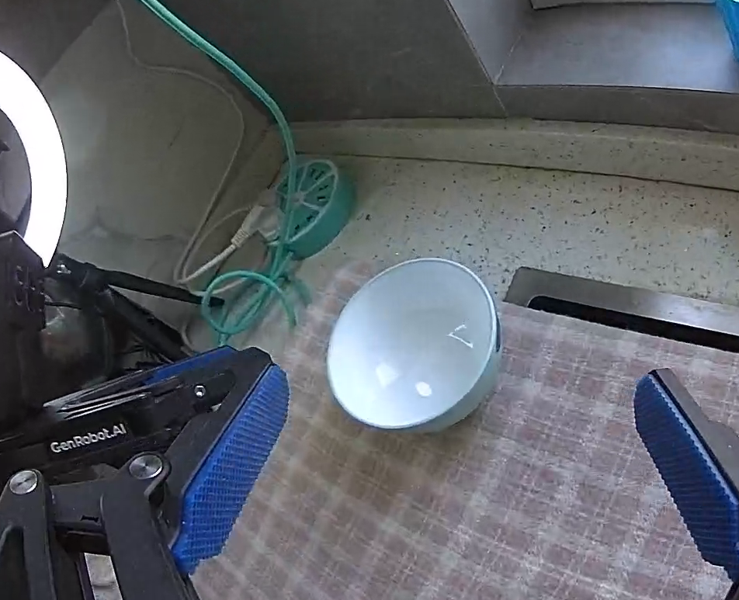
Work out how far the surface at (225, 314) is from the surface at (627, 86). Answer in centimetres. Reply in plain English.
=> Between the surface at (225, 314) and the surface at (627, 86), the distance is 46.7 centimetres.
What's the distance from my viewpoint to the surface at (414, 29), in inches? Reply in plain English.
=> From where the picture was taken, the surface at (414, 29) is about 12.6 inches away.
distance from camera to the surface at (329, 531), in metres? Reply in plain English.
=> The distance between the lens and the surface at (329, 531) is 0.318 metres.
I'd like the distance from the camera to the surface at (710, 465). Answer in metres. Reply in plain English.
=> The surface at (710, 465) lies at roughly 0.066 metres from the camera.
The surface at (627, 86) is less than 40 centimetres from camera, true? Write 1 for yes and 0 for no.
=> 1
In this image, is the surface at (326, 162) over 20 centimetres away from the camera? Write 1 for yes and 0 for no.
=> 1
